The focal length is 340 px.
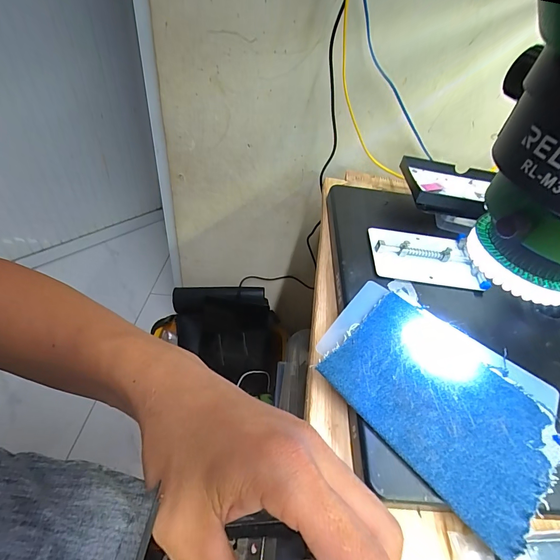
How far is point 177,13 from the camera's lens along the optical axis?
1.429 ft

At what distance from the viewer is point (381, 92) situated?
0.479m

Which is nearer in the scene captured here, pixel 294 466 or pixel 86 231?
pixel 294 466

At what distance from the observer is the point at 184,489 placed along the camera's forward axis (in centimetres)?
13.9

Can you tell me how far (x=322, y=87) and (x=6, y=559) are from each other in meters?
0.600

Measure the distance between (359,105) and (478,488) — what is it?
1.587ft

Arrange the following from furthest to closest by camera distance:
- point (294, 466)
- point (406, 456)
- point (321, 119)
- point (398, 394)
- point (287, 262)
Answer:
point (287, 262) → point (321, 119) → point (398, 394) → point (406, 456) → point (294, 466)

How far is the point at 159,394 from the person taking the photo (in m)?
0.168

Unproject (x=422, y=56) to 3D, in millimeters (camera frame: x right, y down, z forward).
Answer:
(181, -285, 432)

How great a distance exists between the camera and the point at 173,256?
83.8cm

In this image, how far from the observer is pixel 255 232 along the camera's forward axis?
0.729 m

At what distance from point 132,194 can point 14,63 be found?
0.500m

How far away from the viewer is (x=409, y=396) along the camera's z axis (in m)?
0.264

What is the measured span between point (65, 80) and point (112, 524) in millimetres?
1166

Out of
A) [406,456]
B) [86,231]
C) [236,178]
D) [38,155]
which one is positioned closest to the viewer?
[406,456]

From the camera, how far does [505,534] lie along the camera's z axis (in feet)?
0.690

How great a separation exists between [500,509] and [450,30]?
0.485 meters

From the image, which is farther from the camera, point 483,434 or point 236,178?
point 236,178

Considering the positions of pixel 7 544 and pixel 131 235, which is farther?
pixel 131 235

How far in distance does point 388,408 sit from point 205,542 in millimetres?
164

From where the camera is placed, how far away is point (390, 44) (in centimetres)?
42.4

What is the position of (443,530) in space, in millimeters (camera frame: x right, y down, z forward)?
(111, 170, 229)

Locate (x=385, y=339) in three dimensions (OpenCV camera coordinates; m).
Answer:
(0.093, 0.052, 0.296)
